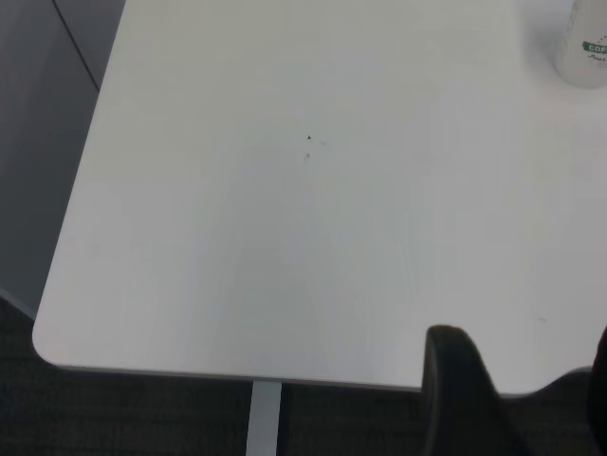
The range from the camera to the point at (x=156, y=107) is 0.578 metres.
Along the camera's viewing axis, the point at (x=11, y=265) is 0.983 metres out.
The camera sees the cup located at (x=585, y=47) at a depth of 0.533 metres.
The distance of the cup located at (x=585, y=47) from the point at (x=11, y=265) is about 0.901 metres.
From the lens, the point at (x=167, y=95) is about 0.585 metres away.
